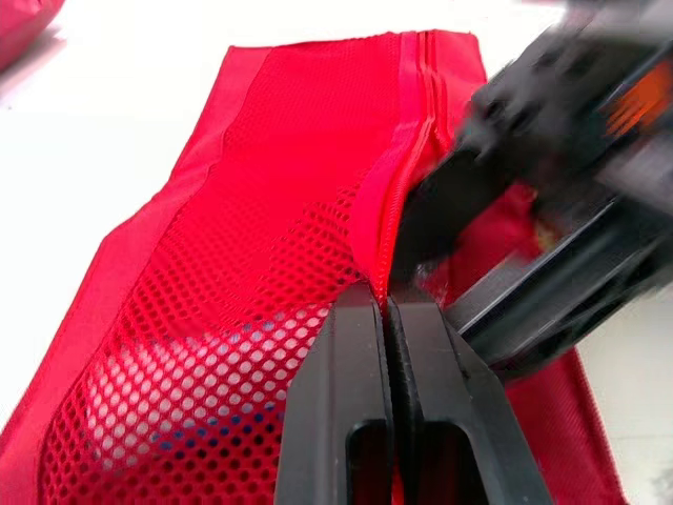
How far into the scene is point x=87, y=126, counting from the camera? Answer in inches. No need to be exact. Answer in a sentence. Along the camera's viewing axis, point x=87, y=126 is 10 inches out.
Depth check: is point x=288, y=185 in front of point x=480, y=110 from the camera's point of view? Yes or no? no
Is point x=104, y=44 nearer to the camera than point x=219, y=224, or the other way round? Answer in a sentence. Between point x=219, y=224 and point x=104, y=44, the one more in the foreground is point x=219, y=224.
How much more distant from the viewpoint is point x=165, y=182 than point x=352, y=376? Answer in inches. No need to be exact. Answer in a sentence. Measured from the camera, point x=165, y=182 sits behind point x=352, y=376 by 6 inches.
